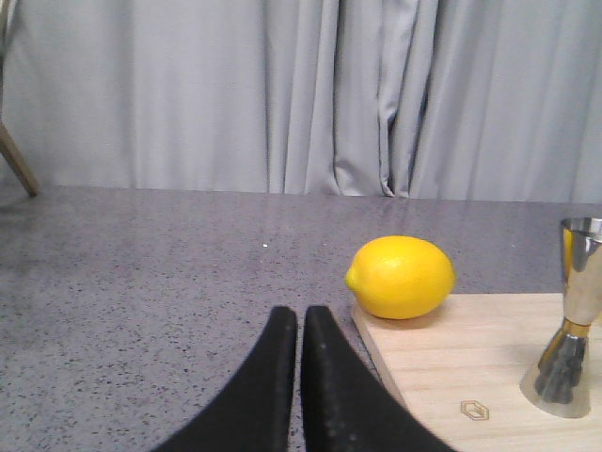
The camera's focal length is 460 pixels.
Q1. Next, the distance between the grey counter at pixel <142, 282> and the surface at <250, 96>. Measure in centimetres.
A1. 34.0

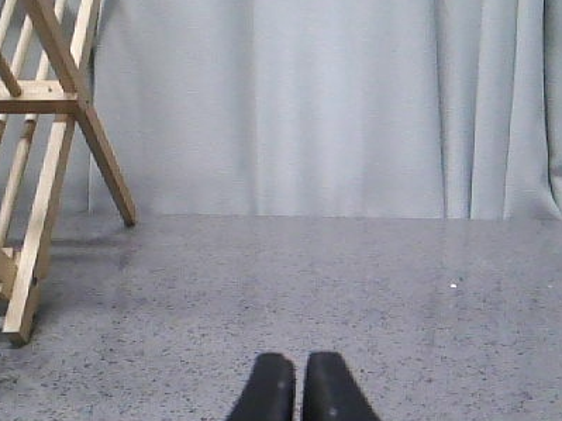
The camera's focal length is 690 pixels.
Q2. Next, the distance between the surface at <137, 151> and the surface at <304, 30>. Measure in centimetres.
A2. 21.4

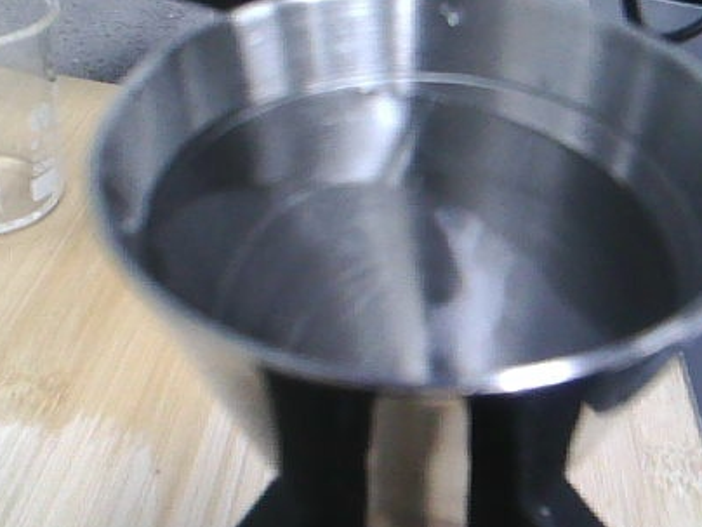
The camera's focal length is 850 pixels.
Q3. Next, the distance between the wide cup at pixel <438, 200> and the surface at <245, 275>. Measure in centimetres.
A3. 2.6

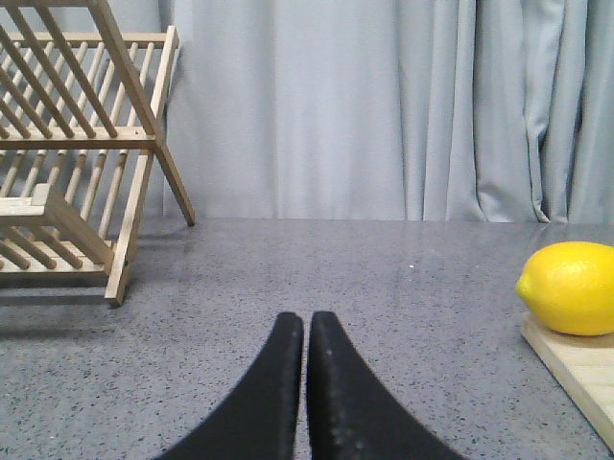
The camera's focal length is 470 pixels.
Q4. Next, the distance between the surface at <146, 331> and the lemon at pixel <570, 288>. Measure in centimetres.
A4. 31.6

